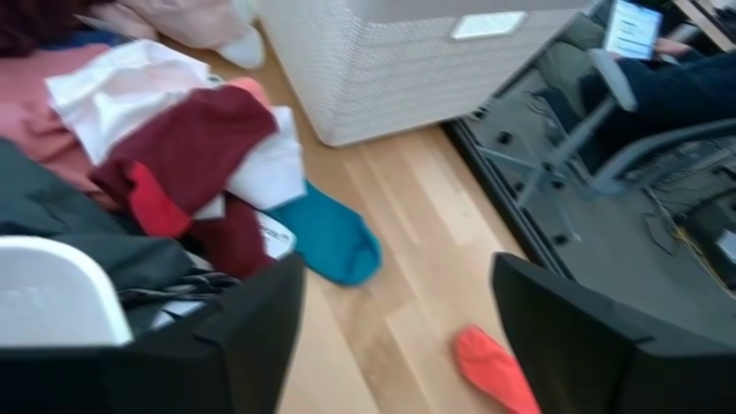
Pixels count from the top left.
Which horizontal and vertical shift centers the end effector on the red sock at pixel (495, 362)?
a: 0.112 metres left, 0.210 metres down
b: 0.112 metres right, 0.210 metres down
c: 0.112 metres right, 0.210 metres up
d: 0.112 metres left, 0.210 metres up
b
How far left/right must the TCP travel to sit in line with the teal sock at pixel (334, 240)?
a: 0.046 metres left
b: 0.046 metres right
a
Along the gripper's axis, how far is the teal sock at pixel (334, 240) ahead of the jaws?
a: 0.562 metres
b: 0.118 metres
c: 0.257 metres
c
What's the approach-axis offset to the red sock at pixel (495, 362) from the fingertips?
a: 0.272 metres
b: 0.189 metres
b
